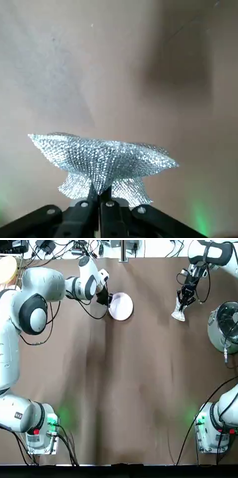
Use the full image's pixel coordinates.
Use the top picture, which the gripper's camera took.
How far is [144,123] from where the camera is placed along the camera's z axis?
261mm

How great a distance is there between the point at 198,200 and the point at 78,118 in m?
0.277

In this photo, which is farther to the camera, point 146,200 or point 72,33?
point 72,33

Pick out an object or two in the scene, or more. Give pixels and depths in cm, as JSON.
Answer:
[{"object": "sponge", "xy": [103, 161], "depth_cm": 12.7}]

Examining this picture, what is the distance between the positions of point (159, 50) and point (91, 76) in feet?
0.267

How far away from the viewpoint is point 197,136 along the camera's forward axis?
0.265 metres

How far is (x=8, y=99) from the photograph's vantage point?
263 millimetres

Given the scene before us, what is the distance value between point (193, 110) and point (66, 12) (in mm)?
179

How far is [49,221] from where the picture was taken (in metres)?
0.094

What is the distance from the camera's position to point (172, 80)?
0.218 metres

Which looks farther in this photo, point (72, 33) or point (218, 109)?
point (218, 109)

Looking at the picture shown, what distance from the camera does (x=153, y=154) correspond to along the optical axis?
13.0cm

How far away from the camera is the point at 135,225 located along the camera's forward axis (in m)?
0.100

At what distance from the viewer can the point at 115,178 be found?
13.1cm

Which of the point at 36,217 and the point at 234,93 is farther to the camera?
the point at 234,93

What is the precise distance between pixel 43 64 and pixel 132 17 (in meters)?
0.114

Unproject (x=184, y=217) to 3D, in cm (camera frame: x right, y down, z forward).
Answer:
(14.3, 21.5, 41.7)

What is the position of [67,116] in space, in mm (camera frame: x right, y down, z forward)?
(-73, -4, 270)
